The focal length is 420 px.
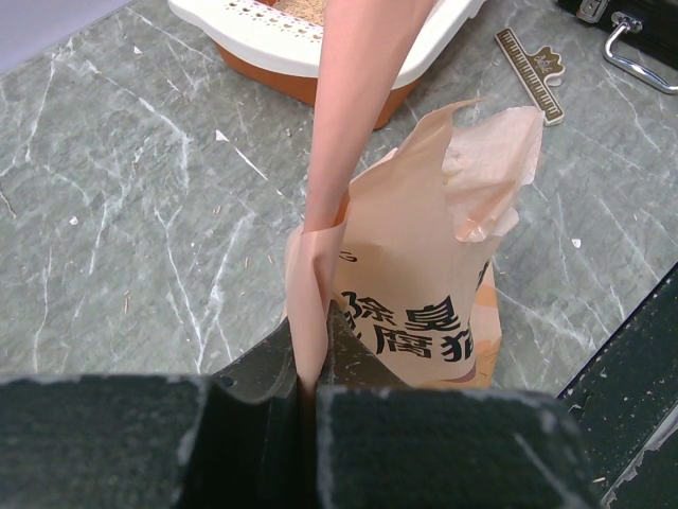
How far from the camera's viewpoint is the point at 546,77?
1.511 ft

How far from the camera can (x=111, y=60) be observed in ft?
1.730

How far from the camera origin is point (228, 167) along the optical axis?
447mm

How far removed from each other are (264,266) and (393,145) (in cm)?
19.1

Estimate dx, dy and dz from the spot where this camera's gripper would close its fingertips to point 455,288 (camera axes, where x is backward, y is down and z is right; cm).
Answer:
(-1.9, -0.5, 5.3)

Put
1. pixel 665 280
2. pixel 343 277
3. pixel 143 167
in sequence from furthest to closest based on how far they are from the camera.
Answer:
pixel 143 167, pixel 665 280, pixel 343 277

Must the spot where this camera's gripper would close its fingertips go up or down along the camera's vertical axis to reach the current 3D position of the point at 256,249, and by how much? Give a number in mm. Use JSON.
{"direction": "up", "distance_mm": 25}

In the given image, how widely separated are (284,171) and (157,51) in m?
0.264

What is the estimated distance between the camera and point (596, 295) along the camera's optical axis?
0.367 m

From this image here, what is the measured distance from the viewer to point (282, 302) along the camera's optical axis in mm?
380

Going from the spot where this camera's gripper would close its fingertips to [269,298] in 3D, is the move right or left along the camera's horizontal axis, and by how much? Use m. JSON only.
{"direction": "left", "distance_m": 0.057}

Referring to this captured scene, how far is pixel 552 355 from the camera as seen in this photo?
1.140 feet

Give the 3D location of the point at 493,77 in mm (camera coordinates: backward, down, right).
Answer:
(-480, -209, 181)

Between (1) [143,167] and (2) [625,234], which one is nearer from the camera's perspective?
(2) [625,234]

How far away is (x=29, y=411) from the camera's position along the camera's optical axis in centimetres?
3.3

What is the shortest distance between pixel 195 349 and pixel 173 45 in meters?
0.404

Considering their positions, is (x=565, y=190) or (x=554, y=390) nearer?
(x=554, y=390)

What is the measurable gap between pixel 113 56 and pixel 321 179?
1.909 ft

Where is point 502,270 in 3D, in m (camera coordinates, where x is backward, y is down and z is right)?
(-0.381, 0.013, 0.152)

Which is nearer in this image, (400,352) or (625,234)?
(400,352)

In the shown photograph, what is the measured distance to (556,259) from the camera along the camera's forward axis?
383 mm

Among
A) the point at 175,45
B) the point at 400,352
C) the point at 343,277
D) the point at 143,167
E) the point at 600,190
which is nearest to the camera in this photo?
the point at 343,277

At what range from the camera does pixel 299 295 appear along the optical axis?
0.100m

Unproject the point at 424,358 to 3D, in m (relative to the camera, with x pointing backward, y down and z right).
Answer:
(-0.198, 0.048, 0.041)

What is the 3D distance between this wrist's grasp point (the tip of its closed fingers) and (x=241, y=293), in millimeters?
251

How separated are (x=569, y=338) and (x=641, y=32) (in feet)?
1.241

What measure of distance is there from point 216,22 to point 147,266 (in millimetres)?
238
